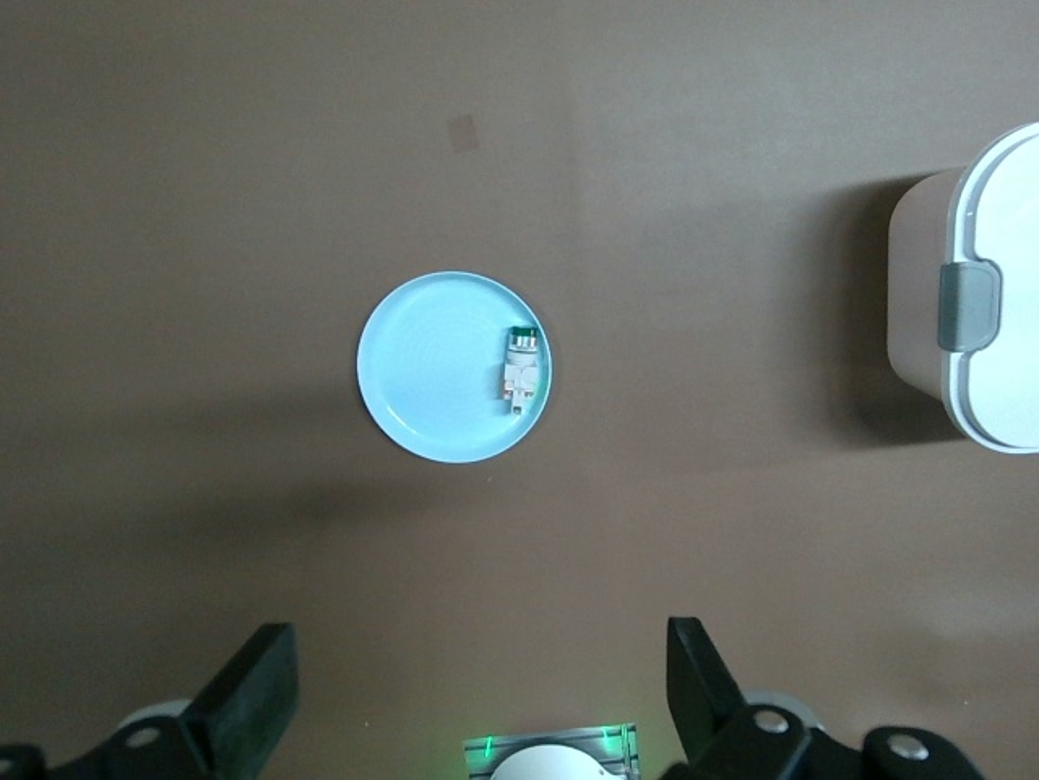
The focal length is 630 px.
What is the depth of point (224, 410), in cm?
62.6
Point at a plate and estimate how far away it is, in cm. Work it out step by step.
Location: (434, 340)
Endpoints: (357, 367), (551, 367)
Size in pixels = 551 − 357 = 194 px
Real size ≈ 18.5 cm
Depth = focal length × real size / size in pixels = 630 × 18.5 / 194 = 60.1 cm
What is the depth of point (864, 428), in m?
0.626
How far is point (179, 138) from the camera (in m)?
0.568
